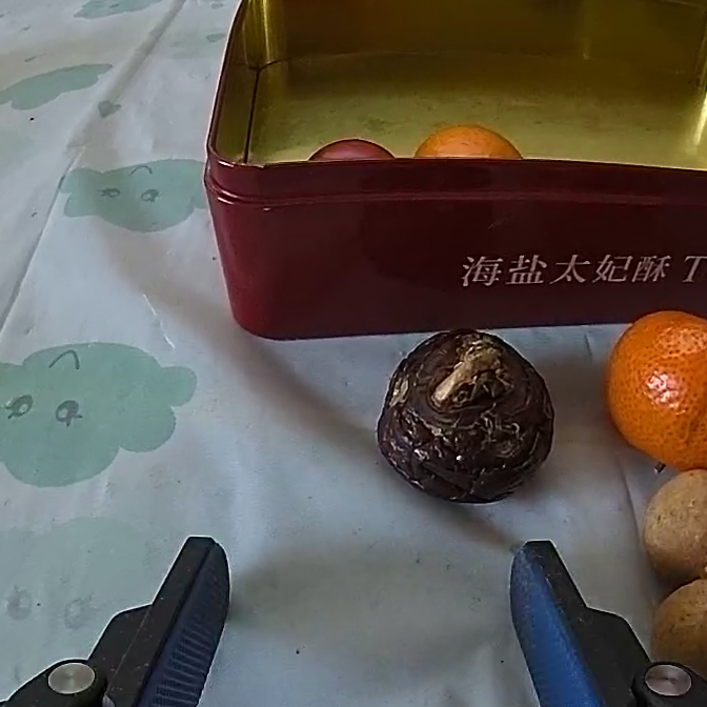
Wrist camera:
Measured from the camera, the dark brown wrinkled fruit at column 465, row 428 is 12.6 cm away.
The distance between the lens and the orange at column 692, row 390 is 11.9 cm.
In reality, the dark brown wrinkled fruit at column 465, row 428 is 3.6 cm wide.
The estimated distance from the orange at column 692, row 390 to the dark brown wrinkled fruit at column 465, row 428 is 4.7 cm.
